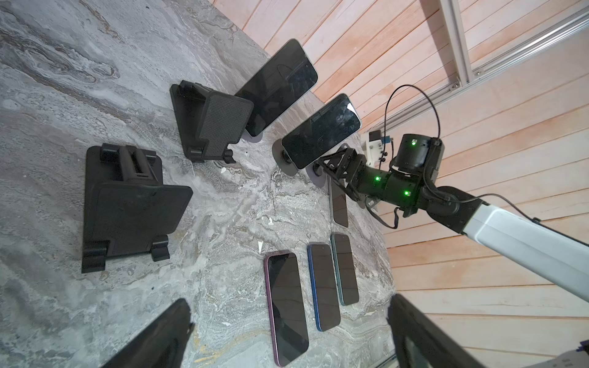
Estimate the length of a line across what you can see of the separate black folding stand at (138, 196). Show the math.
True size ≈ 10.5 cm
Endpoints: (136, 253), (140, 149)
Size in the image = √((140 - 136)² + (253 - 149)²) = 104 px
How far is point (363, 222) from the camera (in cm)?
64.8
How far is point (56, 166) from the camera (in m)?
0.204
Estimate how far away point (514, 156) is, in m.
0.592
